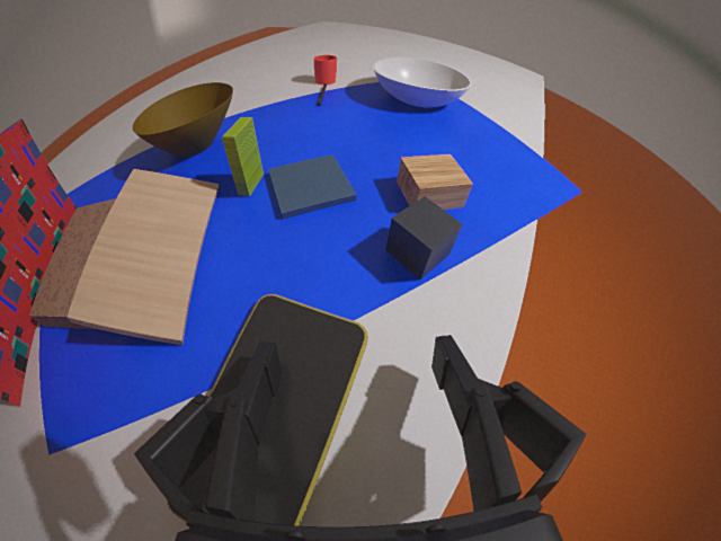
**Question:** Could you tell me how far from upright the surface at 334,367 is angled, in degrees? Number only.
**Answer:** 90

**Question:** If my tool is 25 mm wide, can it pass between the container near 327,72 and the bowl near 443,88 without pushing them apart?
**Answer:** yep

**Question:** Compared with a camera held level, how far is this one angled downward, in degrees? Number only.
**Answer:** 56

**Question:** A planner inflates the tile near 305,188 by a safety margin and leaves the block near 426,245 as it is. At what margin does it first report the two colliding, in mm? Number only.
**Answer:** 49

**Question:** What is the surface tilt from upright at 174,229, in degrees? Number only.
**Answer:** 67

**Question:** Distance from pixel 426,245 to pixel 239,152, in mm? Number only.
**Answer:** 144

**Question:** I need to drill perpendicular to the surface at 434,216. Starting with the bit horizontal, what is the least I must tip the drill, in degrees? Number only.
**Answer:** 90

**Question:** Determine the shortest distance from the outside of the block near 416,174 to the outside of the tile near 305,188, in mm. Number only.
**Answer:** 39

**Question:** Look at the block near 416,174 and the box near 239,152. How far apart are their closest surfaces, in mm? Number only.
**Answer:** 114

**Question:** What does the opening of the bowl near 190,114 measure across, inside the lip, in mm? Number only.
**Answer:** 108

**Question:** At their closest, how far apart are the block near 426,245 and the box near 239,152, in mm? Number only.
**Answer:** 117

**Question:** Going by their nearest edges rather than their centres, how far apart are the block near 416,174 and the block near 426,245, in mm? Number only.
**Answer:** 14

